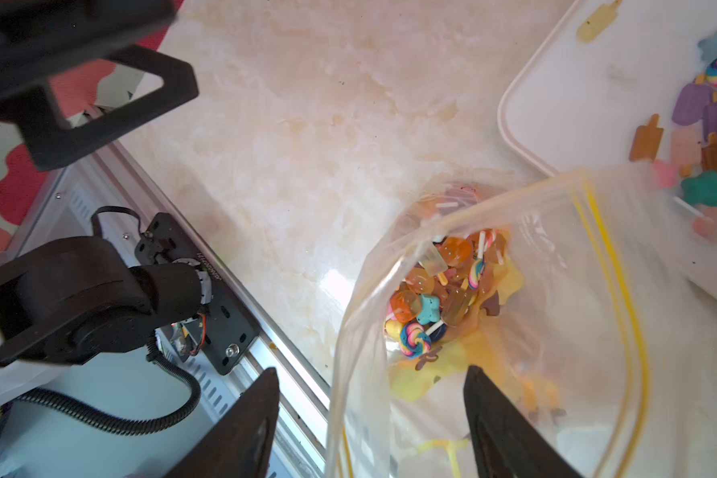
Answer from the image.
Measure the sideways offset of the ziploc bag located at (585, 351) from the jaws. Report lengths in centimeters. Roughly is fine. Format: JSON Count left as positive. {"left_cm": -18}
I need the approach-axis distance from the fingertips to the ziploc bag. Report lengths in centimeters. Roughly is fine. Format: JSON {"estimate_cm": 9}
